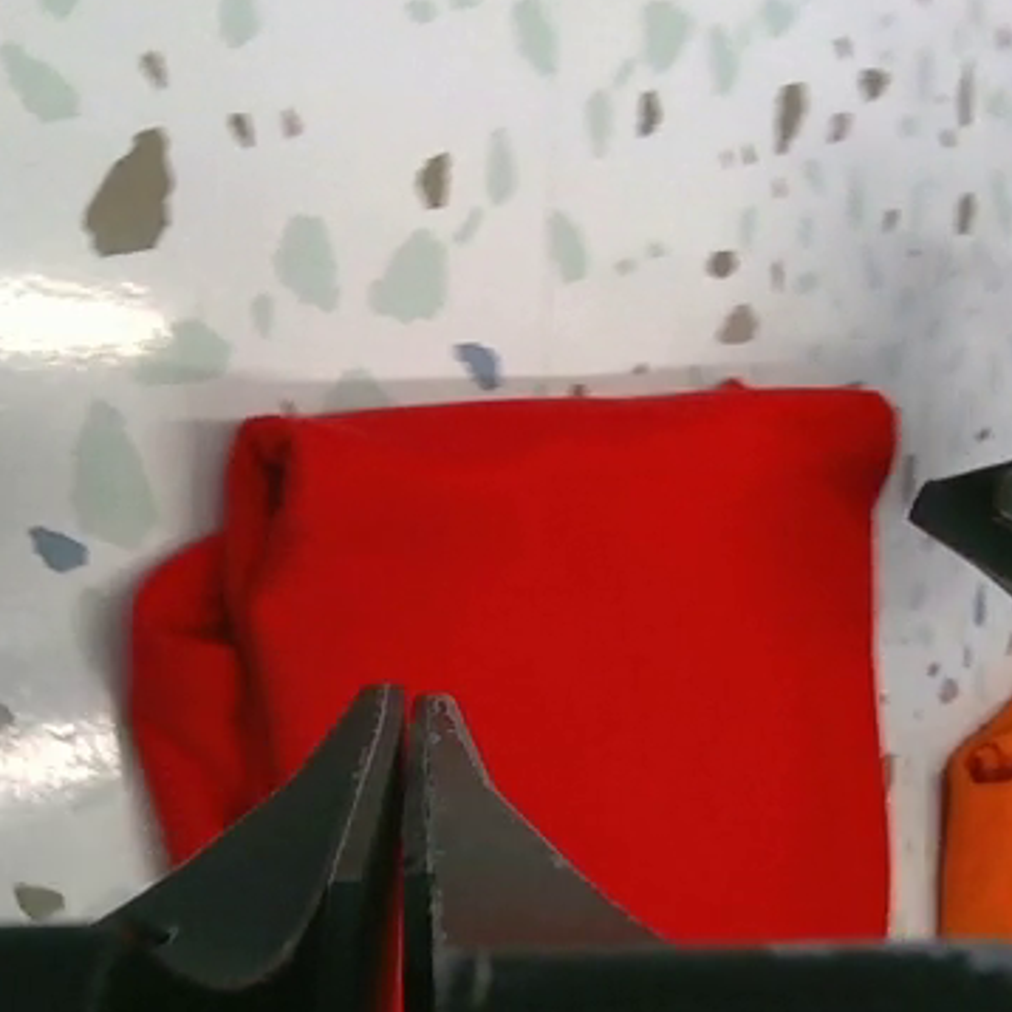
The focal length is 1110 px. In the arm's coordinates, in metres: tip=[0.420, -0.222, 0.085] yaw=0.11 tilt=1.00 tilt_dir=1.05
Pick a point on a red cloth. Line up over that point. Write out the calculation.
Red cloth: at (628, 578)
Where the gripper would land: (152, 635)
Error right in the image: about 0.124 m
Error up in the image: about -0.001 m
Image right, in the arm's axes = (cos(yaw), sin(yaw)) = (cos(0.11), sin(0.11)) = (0.994, 0.110)
Image up, in the arm's axes = (-sin(yaw), cos(yaw)) = (-0.110, 0.994)
Move = error right * image right + error up * image up = 0.124 * (0.994, 0.110) + (-0.001) * (-0.110, 0.994) = (0.123, 0.013) m
New position = tip + move = (0.420, -0.222) + (0.123, 0.013) = (0.543, -0.209) m
Length of the move = sqrt(0.123^2 + 0.013^2) = 0.124 m
Already lined up (within 0.02 m)? 0.124 >= 0.02, so no
